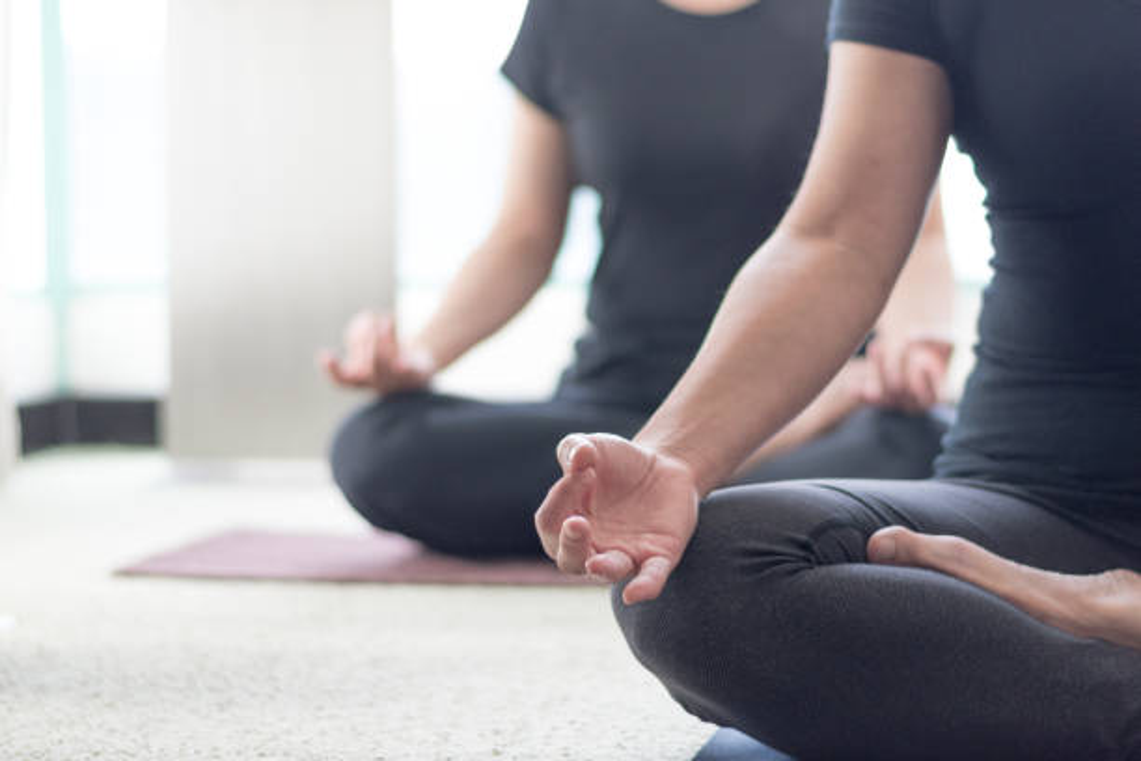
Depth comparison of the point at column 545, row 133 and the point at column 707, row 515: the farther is the point at column 545, row 133.
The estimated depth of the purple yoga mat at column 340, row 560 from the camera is 8.0 ft.
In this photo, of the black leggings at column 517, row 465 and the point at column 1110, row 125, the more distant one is the black leggings at column 517, row 465.
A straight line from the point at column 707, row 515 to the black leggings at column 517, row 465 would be 3.3 ft long.
